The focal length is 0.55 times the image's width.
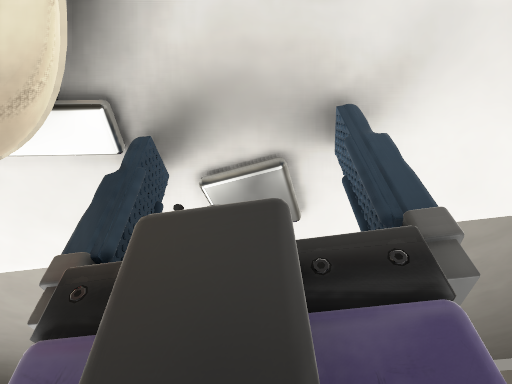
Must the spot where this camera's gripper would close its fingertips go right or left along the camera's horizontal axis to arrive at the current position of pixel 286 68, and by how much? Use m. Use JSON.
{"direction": "right", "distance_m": 0.020}

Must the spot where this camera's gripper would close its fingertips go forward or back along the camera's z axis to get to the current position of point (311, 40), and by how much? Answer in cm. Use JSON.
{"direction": "back", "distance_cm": 2.7}

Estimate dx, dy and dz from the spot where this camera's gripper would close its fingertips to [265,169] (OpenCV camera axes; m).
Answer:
(0.011, 0.013, 0.011)

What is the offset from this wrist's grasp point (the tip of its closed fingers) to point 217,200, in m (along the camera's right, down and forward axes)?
(-0.019, 0.031, 0.025)

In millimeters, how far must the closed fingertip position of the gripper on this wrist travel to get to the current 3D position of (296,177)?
44

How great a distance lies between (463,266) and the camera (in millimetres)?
74

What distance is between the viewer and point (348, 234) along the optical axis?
7.4 centimetres

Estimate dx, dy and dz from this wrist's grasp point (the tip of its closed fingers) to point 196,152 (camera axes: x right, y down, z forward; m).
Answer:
(-0.029, 0.003, 0.011)

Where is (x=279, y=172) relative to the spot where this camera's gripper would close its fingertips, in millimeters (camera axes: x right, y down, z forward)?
(19, 15, 12)

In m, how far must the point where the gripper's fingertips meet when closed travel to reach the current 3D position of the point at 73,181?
0.11

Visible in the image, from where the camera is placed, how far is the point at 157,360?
1.49 inches

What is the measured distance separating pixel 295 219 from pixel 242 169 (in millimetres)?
54

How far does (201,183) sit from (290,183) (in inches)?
2.11

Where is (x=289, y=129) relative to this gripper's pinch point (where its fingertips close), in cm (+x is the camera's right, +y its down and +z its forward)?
(2.4, -0.8, 0.3)

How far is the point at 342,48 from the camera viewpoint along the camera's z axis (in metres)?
0.13

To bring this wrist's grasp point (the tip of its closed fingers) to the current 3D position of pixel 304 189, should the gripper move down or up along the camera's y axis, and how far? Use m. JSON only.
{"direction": "down", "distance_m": 0.024}

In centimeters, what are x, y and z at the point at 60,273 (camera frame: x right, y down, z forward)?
(-6.0, 2.5, 9.0)

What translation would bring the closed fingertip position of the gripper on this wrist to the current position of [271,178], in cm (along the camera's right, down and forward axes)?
(1.5, 1.8, 1.5)

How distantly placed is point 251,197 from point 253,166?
0.072ft

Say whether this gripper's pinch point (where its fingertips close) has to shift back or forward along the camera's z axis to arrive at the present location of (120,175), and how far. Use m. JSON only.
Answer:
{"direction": "back", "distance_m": 0.030}
